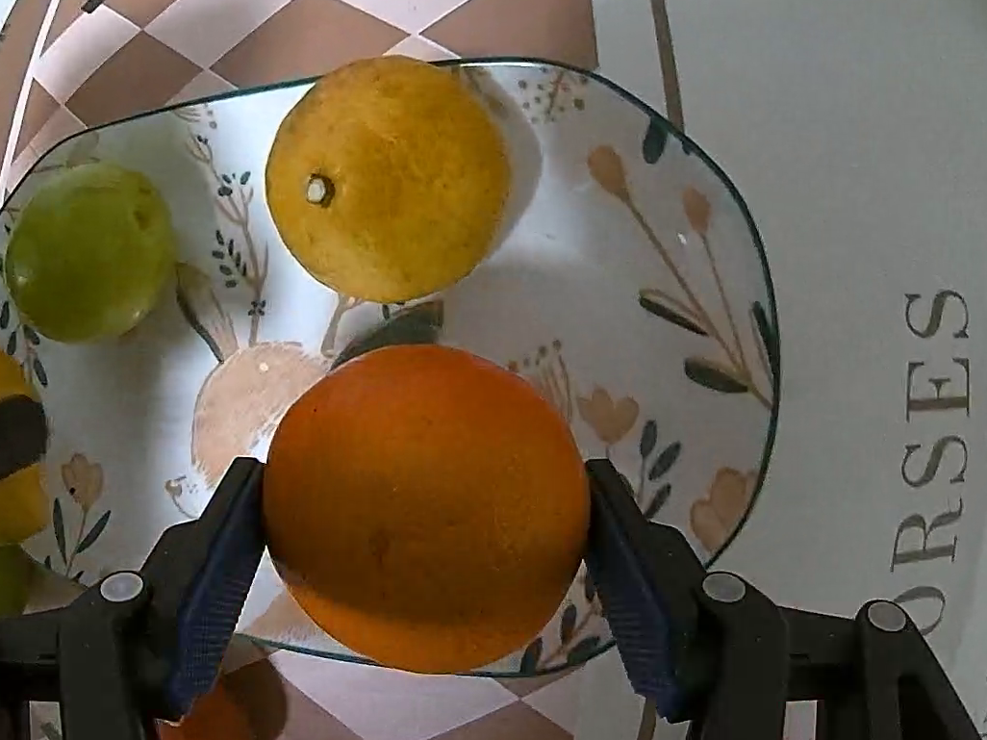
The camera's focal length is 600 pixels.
How much is the width of the dimpled yellow citrus at x=389, y=167? Roughly 2.0 inches.
what is distance between the dimpled yellow citrus at x=389, y=167 and the green fruit at x=89, y=250 My estimate is 3.6 inches.
How far into the scene is the dimpled yellow citrus at x=389, y=167, counting from the camera? The depth is 4.4 inches.
